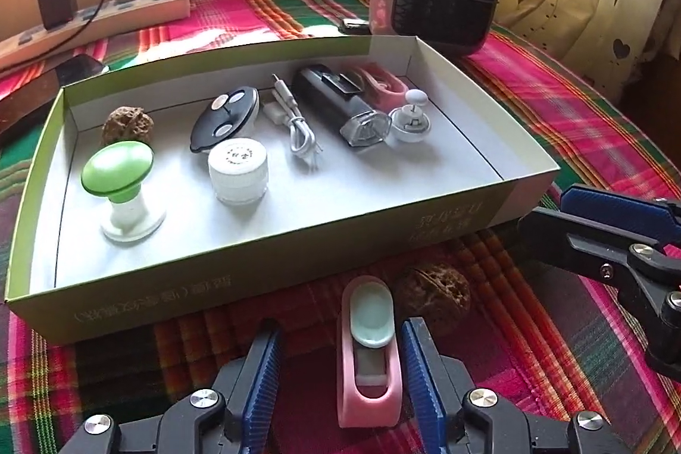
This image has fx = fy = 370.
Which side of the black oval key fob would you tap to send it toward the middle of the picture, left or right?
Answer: left
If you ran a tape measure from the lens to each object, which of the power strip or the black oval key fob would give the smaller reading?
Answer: the black oval key fob
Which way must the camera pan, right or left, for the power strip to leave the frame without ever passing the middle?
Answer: right
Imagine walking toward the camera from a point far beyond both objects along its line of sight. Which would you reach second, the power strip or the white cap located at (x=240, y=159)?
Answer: the white cap
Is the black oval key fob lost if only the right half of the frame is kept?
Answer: yes
